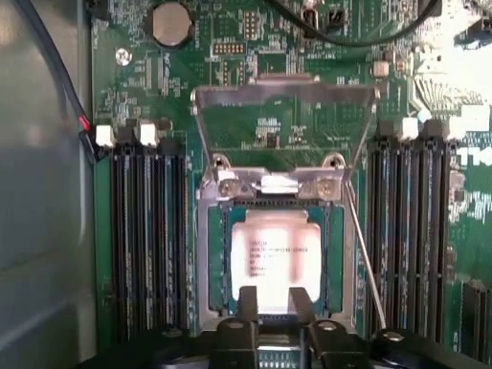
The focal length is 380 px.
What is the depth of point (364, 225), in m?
0.182
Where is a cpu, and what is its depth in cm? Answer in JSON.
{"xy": [275, 263], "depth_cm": 18.0}
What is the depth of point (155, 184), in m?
0.186
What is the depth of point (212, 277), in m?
0.187
